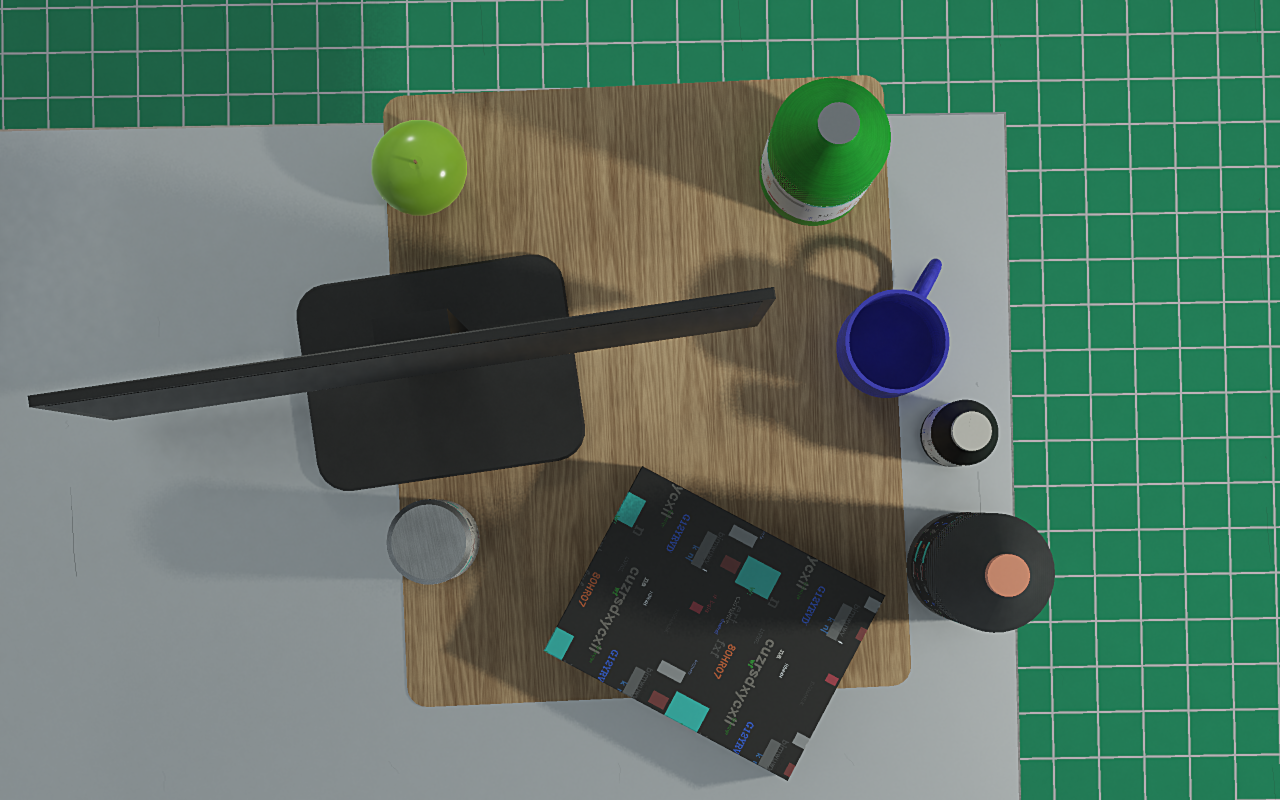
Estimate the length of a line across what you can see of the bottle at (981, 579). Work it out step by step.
Real size ~ 8.6 cm
Edge pixels: (981, 513), (981, 630)
Apparent size = 630 - 513 = 117 px
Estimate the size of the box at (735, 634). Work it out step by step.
Real size ~ 21.8 cm
Edge pixels: (593, 558), (836, 688)
Apparent size = sqrt((836 - 593)**2 + (688 - 558)**2) = 276 px
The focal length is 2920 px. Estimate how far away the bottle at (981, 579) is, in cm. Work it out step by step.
Depth = focal length * real size / apparent size = 2920 * 8.6 / 117 = 214.6 cm
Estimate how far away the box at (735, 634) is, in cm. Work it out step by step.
Depth = focal length * real size / apparent size = 2920 * 21.8 / 276 = 230.6 cm
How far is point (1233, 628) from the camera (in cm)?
311.2
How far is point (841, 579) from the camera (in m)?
2.320
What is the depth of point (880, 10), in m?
3.135
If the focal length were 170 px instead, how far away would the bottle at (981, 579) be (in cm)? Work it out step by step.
Depth = focal length * real size / apparent size = 170 * 8.6 / 117 = 12.5 cm
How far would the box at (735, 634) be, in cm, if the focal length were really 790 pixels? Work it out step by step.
Depth = focal length * real size / apparent size = 790 * 21.8 / 276 = 62.4 cm
